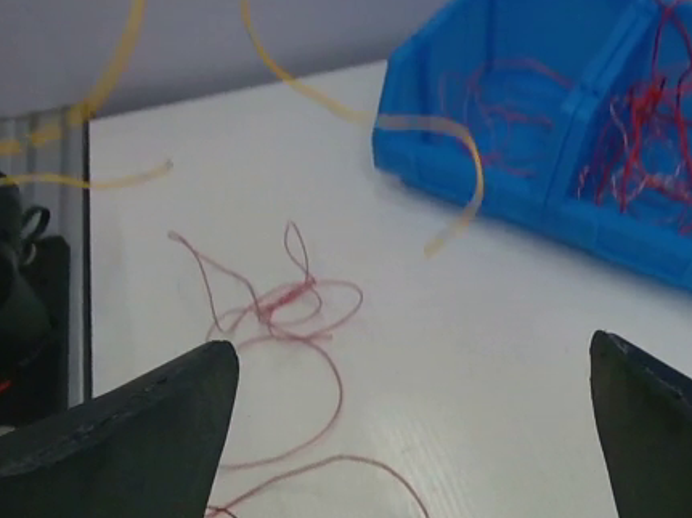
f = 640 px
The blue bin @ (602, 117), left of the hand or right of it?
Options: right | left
right
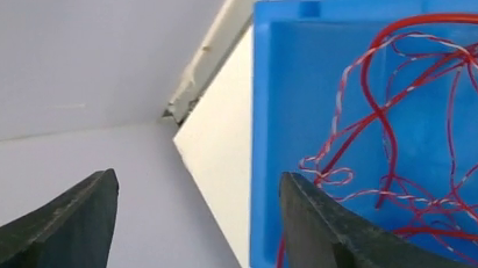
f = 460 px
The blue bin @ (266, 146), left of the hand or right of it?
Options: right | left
right
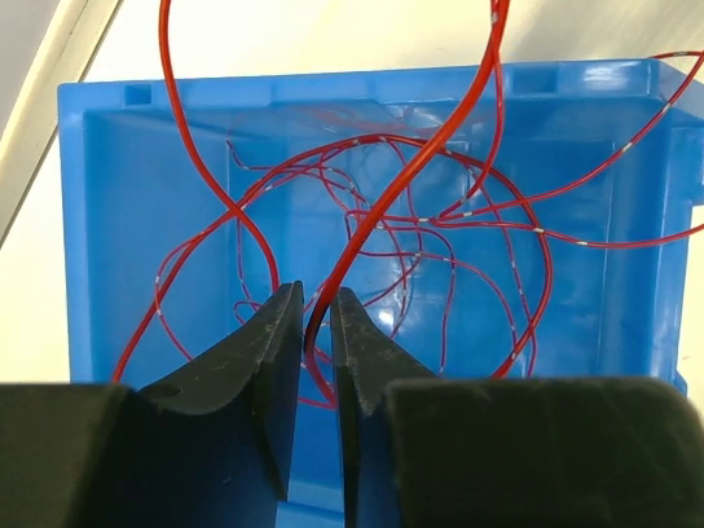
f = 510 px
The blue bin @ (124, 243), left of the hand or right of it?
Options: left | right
left
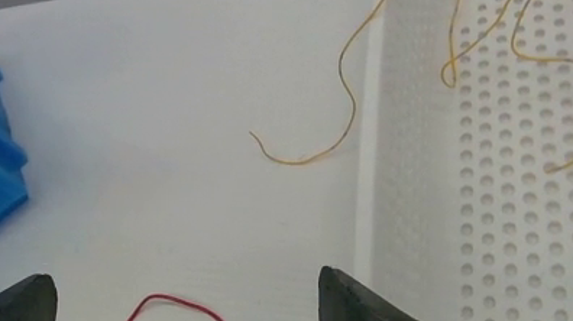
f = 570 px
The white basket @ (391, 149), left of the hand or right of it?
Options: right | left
right
